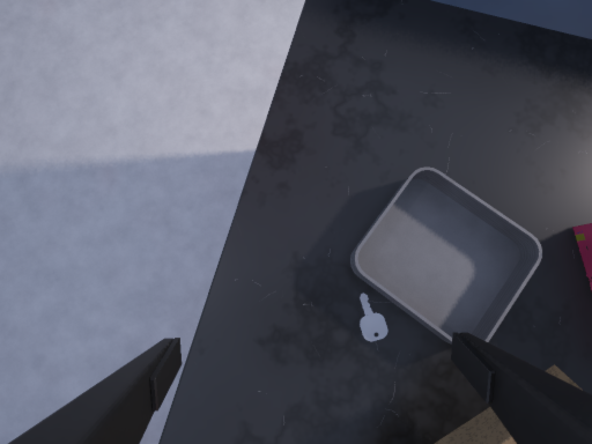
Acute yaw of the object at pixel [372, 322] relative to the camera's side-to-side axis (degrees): 73
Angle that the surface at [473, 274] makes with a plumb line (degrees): 90
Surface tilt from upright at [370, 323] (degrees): 89
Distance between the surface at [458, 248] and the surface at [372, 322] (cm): 10.2
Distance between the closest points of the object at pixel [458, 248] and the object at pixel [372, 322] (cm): 0.9
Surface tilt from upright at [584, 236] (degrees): 29
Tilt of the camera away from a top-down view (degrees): 10
